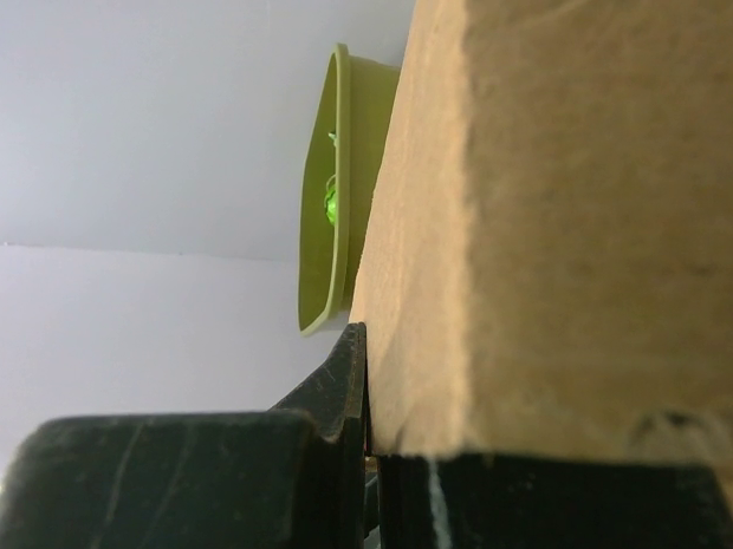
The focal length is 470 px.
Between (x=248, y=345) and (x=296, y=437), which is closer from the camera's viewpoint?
(x=296, y=437)

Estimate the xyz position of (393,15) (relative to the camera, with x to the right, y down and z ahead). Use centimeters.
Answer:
(3.0, -29.3, 52.7)

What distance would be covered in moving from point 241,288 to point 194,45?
478mm

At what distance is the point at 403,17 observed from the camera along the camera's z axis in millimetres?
529

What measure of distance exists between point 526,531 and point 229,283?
92.9 cm

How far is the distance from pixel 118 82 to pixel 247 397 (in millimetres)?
524

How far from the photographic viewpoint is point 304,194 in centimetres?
75.2

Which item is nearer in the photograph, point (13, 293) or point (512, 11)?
point (512, 11)

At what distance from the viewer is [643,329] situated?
0.050 metres

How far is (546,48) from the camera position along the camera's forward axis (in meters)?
0.060

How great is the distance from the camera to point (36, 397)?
74.7 cm

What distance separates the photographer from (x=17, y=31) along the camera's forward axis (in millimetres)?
511

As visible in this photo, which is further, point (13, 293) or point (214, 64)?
point (13, 293)

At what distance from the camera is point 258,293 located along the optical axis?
0.919 meters

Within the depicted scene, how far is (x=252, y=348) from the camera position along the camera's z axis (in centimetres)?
86.3

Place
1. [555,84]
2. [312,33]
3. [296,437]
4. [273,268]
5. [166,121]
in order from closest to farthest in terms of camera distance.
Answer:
[296,437] < [555,84] < [312,33] < [166,121] < [273,268]

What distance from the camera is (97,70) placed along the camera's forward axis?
1.834 feet

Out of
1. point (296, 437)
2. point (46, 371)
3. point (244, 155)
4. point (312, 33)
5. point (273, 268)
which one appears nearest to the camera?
point (296, 437)

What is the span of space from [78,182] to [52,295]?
0.238 metres

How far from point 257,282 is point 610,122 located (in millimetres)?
907

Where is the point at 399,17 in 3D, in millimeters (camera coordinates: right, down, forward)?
(37, -293, 528)

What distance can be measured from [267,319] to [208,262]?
168mm

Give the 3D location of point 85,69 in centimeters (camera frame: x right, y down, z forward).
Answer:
(-33.4, -24.4, 55.6)
